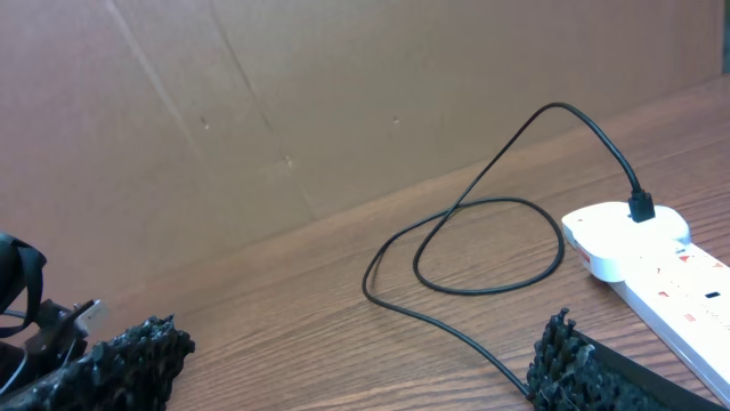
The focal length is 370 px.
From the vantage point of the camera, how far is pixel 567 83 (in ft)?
1.815

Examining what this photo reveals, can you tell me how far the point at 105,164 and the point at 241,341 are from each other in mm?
436

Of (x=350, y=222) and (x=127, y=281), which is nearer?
(x=350, y=222)

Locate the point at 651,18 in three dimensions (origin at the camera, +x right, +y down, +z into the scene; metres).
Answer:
(0.407, -0.259, 0.514)

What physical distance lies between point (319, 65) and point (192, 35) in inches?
7.73

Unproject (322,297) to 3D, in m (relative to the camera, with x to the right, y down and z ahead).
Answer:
(-0.048, 0.114, 0.450)

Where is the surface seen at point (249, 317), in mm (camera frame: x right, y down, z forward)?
(-145, 147, 476)

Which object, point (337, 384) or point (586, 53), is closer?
point (337, 384)

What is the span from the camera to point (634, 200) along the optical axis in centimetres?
26.7

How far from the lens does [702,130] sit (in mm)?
436

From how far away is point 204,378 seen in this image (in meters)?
0.407

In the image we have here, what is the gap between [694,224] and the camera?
32.1 cm

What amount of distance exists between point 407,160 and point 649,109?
359mm

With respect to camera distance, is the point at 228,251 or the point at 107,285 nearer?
the point at 228,251

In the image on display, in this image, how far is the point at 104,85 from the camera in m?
0.587

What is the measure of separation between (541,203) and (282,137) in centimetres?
40.0

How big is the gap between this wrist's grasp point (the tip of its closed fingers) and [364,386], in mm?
248

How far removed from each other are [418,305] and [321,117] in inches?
13.71

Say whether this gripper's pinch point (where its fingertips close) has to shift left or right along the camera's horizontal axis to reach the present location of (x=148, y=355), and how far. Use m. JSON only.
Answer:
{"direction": "left", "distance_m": 0.046}

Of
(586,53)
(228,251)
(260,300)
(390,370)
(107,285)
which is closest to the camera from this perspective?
(390,370)

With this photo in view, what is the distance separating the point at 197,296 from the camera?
1.942 ft

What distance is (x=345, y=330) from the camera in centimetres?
38.2

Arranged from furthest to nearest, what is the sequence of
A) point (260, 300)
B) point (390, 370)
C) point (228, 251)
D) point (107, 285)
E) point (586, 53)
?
1. point (107, 285)
2. point (228, 251)
3. point (586, 53)
4. point (260, 300)
5. point (390, 370)

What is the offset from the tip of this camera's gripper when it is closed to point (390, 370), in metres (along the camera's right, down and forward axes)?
(0.025, 0.107, 0.220)

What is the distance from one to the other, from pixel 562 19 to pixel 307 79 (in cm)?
37.8

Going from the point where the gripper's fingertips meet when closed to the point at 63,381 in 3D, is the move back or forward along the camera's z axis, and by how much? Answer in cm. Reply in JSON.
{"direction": "back", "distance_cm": 3.5}

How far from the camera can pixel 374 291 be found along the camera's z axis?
0.418 m
